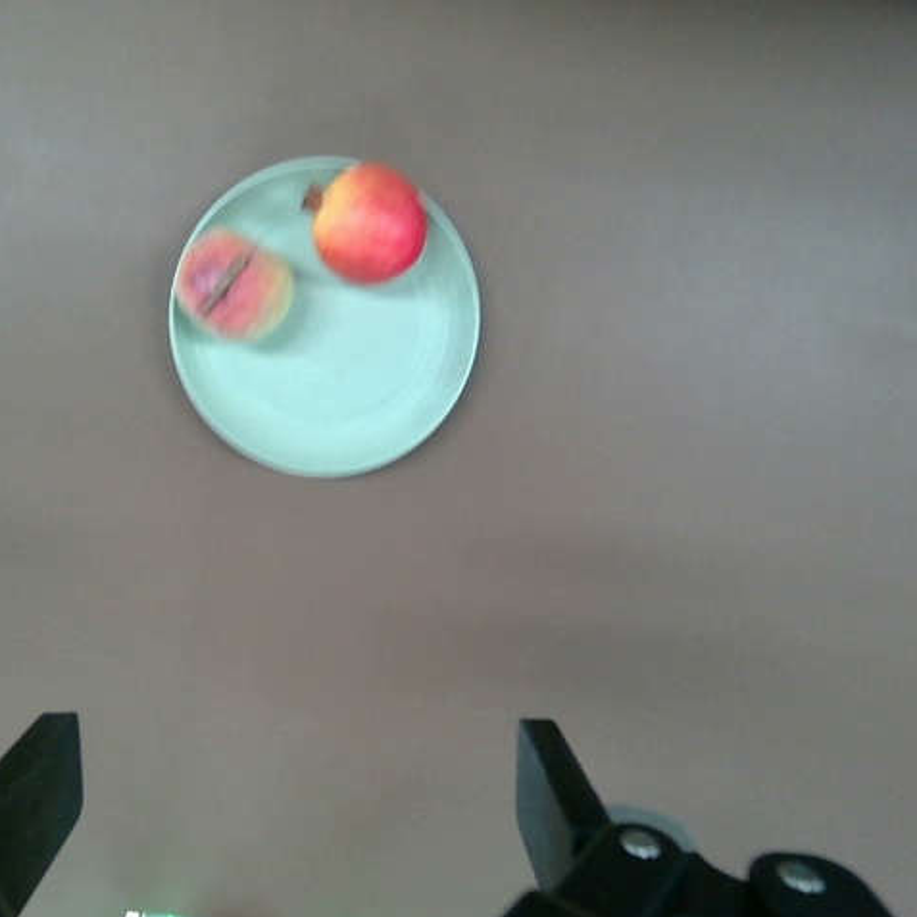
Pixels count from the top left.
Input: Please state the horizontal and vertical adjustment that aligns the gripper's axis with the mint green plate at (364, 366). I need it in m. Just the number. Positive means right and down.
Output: [+0.022, -0.087]
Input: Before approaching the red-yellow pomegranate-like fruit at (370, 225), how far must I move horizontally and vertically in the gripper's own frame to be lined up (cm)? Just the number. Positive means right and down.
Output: [+2.4, -17.8]
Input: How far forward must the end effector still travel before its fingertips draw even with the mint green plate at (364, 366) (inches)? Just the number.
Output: 16.5
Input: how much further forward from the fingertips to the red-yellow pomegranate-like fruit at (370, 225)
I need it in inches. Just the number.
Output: 13.7
